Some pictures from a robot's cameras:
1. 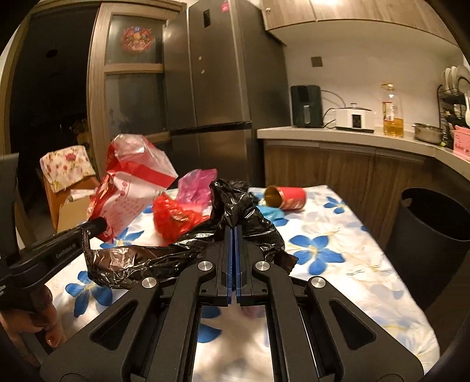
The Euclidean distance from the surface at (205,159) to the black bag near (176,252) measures 1038 millimeters.
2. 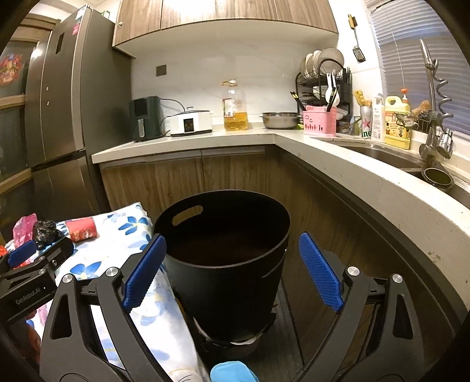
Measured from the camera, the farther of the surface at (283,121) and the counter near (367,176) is the surface at (283,121).
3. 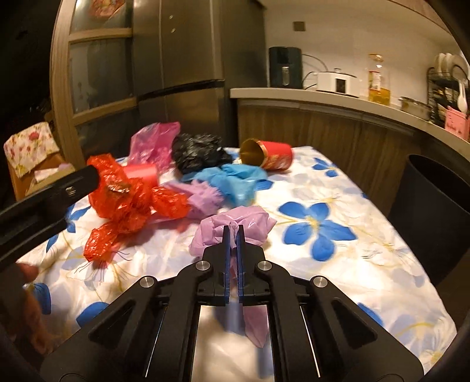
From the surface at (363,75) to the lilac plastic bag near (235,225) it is 1373 millimeters.
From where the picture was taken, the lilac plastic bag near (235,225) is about 135 millimeters away.
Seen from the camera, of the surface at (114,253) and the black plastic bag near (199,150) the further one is the black plastic bag near (199,150).
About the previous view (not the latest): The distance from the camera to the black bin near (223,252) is 409 millimeters.
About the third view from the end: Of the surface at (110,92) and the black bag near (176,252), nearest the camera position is the black bag near (176,252).
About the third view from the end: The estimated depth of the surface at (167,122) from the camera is 1357 millimeters.
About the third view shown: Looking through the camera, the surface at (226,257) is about 92 millimeters away.
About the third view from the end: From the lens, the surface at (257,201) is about 416 millimeters away.
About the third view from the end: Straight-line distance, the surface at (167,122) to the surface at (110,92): 567 millimeters.
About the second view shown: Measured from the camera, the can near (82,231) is 305 millimeters away.
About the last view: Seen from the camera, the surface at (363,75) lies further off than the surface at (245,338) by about 700 millimeters.
